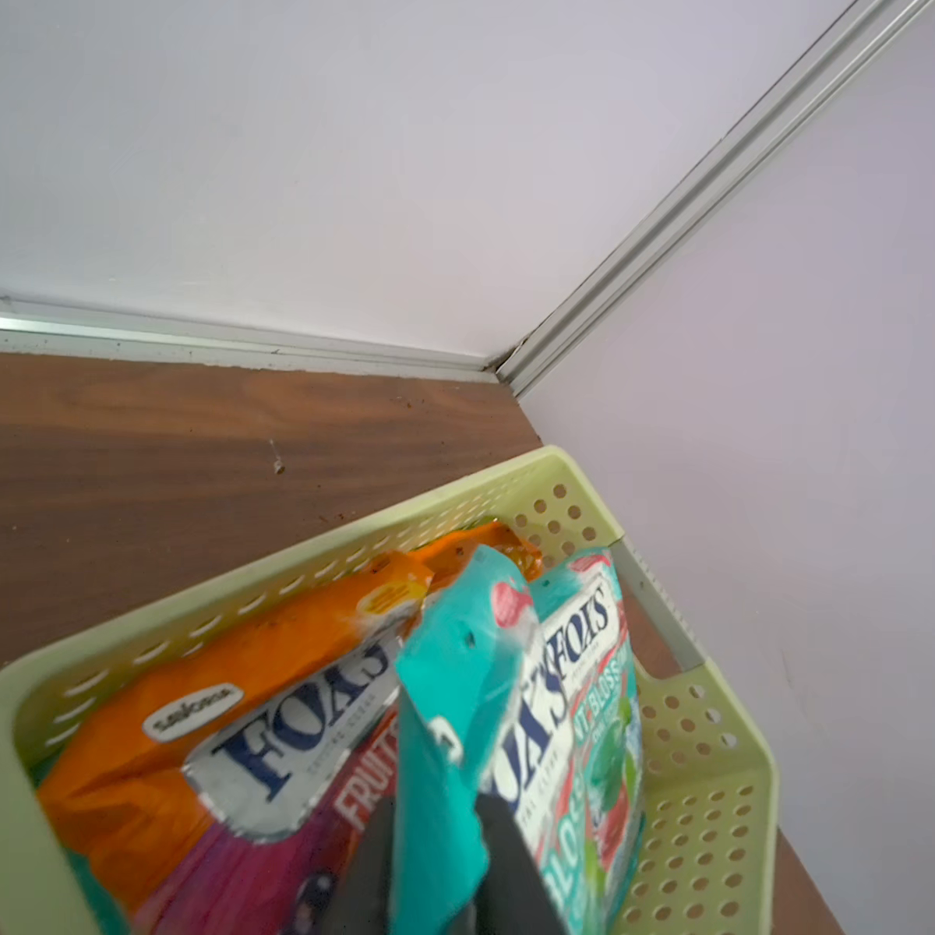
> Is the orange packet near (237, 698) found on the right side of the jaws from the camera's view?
No.
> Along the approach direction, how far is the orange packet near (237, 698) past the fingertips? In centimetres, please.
Projected onto the approach axis, the distance from the fingertips to the orange packet near (237, 698) comes to 4.0 centimeters.
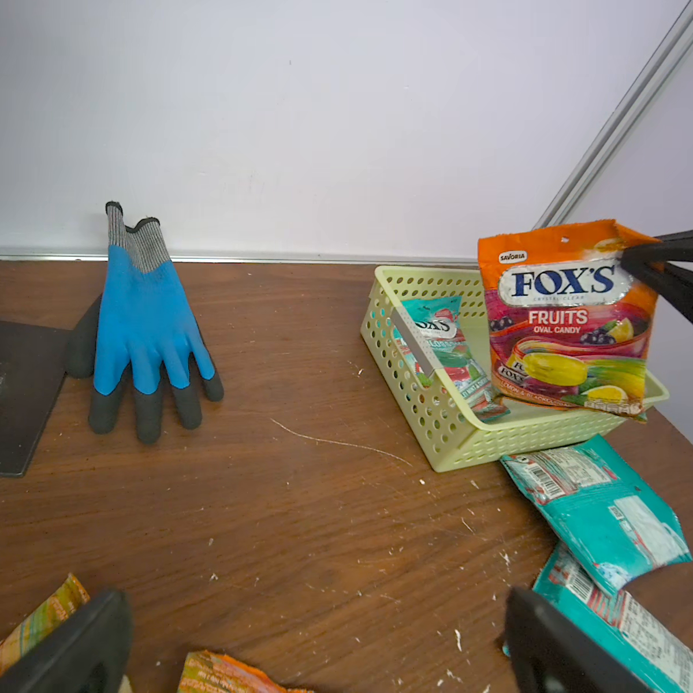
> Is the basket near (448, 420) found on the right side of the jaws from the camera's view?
Yes.
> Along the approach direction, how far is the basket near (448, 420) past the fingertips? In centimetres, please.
Projected onto the approach axis, the distance from the fingertips to the basket near (448, 420) comes to 23.2 centimeters.
